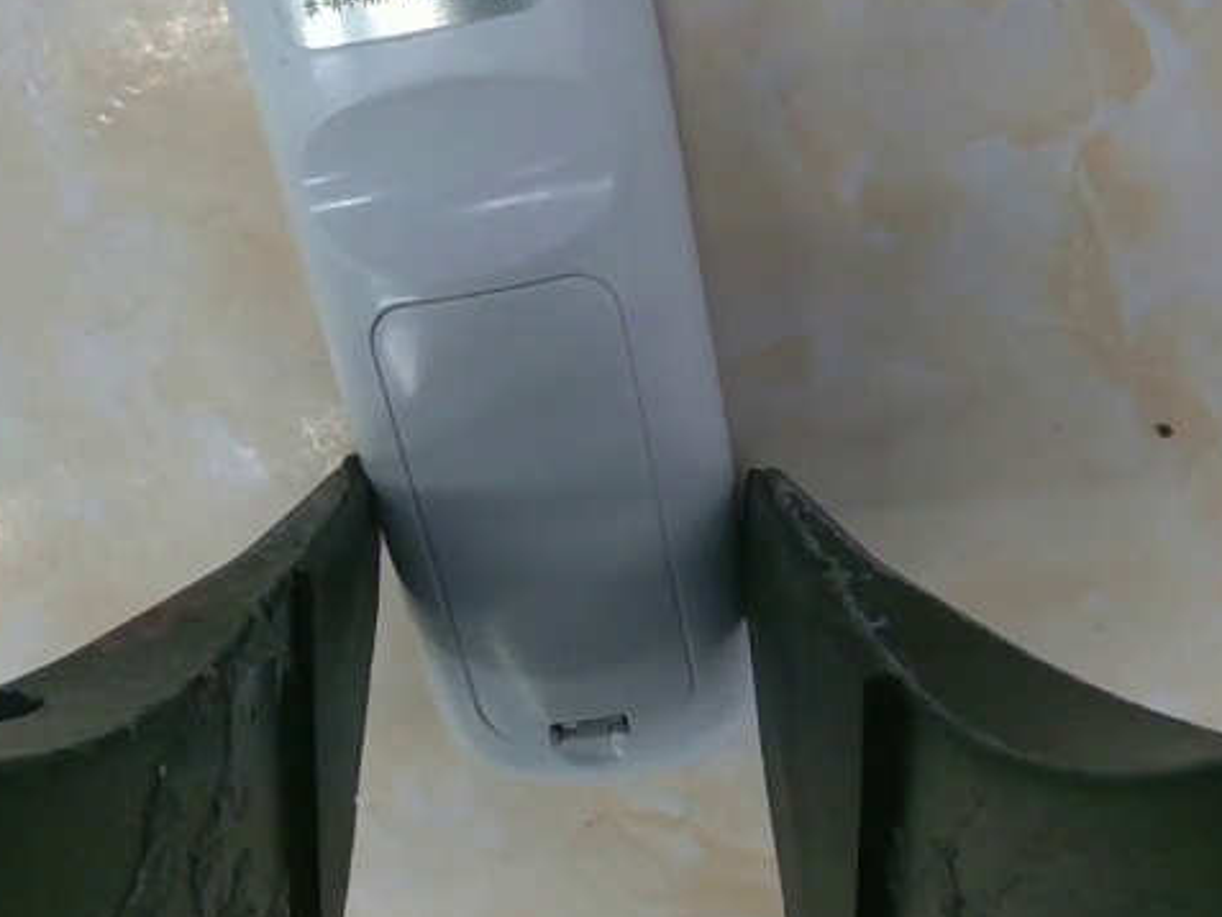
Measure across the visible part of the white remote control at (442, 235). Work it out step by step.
Actual size ≈ 4.2 cm
Edges: (305, 259), (684, 194)
Apparent size = √((684 - 305)² + (259 - 194)²) = 385 px
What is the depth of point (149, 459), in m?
0.151
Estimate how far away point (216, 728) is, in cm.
6.9
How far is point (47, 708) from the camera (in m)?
0.072
